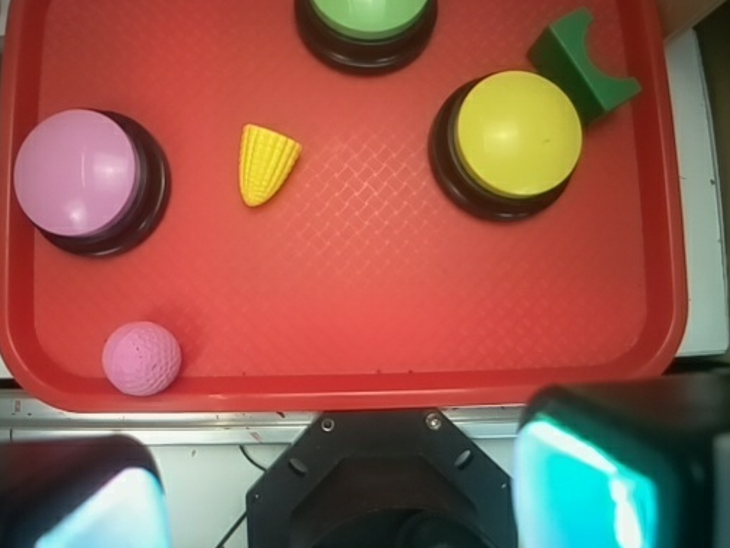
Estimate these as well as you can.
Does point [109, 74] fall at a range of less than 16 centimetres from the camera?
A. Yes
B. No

B

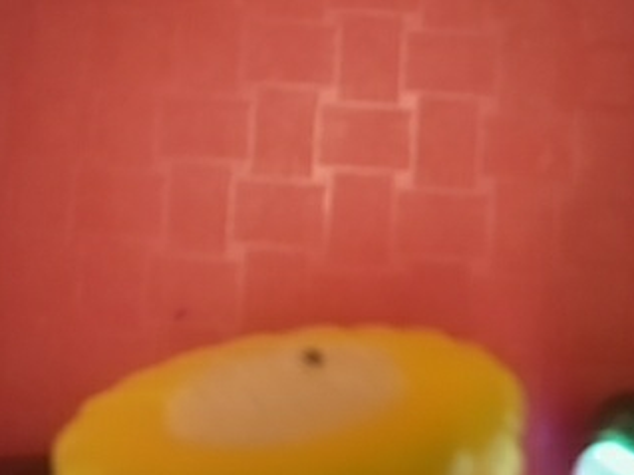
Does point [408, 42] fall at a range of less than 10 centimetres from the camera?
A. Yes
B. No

A

